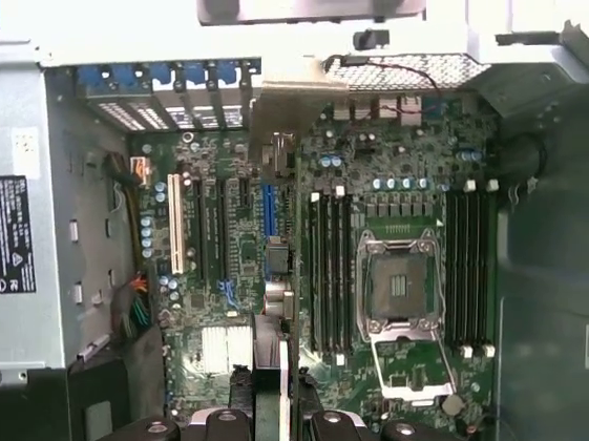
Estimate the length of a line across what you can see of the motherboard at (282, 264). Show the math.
Actual size ≈ 31.3 cm
Opposite edges: (147, 264), (493, 264)
Apparent size = 493 - 147 = 346 px
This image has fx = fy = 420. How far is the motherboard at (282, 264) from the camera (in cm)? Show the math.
Depth = focal length * actual size / apparent size = 420 * 31.3 / 346 = 38.0 cm
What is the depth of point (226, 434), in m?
0.096
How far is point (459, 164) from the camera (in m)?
0.367
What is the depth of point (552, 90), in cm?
25.4
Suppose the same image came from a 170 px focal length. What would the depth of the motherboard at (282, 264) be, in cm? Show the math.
Depth = focal length * actual size / apparent size = 170 * 31.3 / 346 = 15.4 cm
